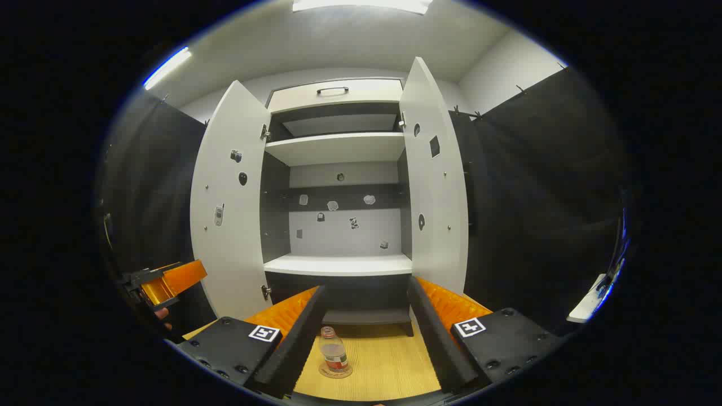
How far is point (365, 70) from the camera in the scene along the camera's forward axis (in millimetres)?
1615

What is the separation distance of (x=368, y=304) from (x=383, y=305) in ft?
0.23

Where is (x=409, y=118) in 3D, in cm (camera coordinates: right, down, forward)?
(14.6, -31.0, 47.9)

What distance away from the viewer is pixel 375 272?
19.51 inches

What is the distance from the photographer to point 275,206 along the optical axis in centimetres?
64.4

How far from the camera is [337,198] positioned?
2.625 ft

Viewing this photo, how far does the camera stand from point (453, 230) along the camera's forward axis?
27.4 cm

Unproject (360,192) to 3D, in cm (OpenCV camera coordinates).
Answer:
(-0.7, -7.6, 80.3)

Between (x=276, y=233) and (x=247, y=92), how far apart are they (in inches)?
22.80

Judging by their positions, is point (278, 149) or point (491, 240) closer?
point (278, 149)

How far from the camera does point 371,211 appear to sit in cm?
79.5

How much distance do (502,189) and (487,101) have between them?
4.419 ft

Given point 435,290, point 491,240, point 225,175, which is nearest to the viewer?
point 435,290

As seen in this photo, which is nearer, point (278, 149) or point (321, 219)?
point (278, 149)

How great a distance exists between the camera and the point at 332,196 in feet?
2.63

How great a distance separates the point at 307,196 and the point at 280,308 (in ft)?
2.43

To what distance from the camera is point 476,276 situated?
932 millimetres

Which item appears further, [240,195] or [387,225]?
[387,225]

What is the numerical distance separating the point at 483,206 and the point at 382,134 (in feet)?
2.89

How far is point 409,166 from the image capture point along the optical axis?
1.735ft

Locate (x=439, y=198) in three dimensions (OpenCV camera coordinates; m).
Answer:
(0.152, -0.021, 0.329)

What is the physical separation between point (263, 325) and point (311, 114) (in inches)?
28.73

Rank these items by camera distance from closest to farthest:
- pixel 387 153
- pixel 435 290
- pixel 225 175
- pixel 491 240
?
pixel 435 290, pixel 225 175, pixel 387 153, pixel 491 240
